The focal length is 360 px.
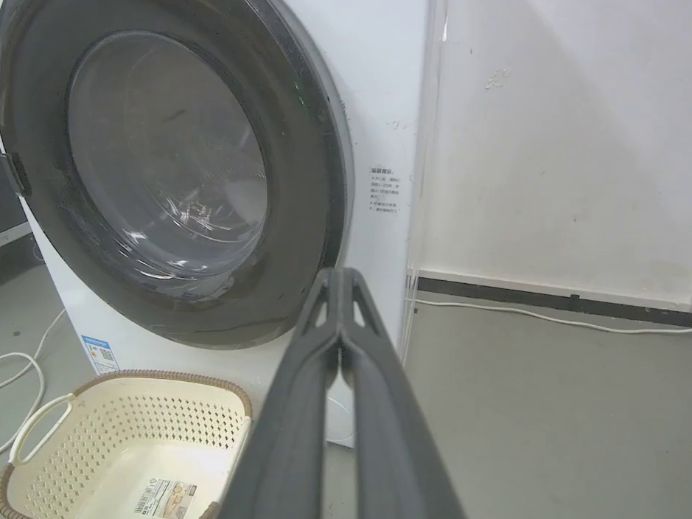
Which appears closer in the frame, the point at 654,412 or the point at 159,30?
the point at 159,30

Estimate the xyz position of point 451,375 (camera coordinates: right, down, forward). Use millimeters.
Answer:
(225, 250, 779)

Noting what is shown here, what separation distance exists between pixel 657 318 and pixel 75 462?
4.148 feet

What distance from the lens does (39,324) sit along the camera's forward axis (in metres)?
0.920

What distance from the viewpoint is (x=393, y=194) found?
37.2 centimetres

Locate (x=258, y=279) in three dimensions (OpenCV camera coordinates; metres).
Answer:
(-0.105, 0.024, 0.425)

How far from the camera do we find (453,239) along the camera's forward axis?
3.104ft

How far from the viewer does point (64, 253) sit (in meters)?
0.519

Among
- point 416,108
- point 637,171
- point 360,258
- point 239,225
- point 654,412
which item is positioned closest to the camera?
point 416,108

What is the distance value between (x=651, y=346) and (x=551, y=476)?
48.1 centimetres

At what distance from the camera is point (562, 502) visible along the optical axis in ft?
1.801

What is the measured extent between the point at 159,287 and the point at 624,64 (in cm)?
93.0

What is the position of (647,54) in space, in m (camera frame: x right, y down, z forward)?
(0.575, -0.392, 0.675)

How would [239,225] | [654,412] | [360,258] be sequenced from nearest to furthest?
[360,258] < [239,225] < [654,412]

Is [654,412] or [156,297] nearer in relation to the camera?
[156,297]

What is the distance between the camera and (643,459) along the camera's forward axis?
60.3 centimetres

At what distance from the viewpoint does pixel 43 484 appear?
0.467m

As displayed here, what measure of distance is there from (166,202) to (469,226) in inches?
27.59

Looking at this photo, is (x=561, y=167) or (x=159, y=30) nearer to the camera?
(x=159, y=30)

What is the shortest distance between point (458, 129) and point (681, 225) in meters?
0.539

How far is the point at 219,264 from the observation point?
0.511 metres

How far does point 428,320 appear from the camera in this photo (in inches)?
37.02

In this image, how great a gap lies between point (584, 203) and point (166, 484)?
1.000 meters
